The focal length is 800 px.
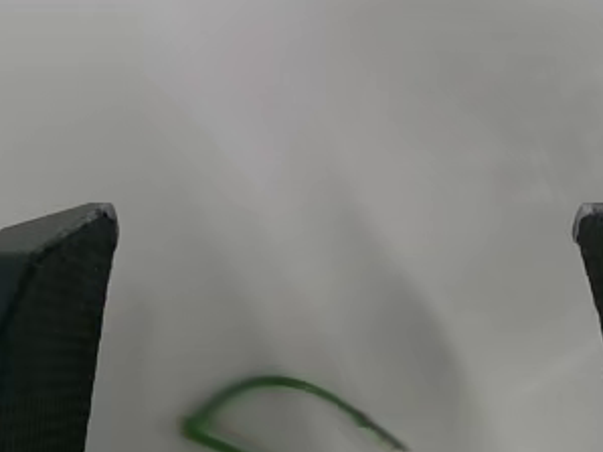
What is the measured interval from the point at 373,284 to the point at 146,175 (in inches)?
2.20

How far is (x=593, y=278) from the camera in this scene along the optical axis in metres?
0.102

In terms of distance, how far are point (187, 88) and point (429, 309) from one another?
0.250 feet

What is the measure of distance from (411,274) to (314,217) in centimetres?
2.6

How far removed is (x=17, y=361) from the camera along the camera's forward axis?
68 mm

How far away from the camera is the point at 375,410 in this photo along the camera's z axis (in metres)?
0.166

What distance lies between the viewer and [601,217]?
0.098 meters

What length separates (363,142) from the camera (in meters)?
0.202

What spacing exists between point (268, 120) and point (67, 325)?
0.117 meters

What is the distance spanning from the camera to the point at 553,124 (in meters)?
0.241

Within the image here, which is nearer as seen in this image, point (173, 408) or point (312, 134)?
point (173, 408)

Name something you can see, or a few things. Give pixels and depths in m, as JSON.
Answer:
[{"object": "stem", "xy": [195, 428], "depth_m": 0.147}]

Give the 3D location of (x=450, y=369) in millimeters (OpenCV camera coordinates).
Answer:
(33, 31, 178)

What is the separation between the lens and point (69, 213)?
0.320 feet

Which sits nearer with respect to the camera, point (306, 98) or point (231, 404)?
point (231, 404)

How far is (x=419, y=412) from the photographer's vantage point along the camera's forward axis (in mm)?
170

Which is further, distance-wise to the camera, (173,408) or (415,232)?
(415,232)

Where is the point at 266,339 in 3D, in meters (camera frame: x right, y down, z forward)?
(-0.007, 0.023, 0.163)
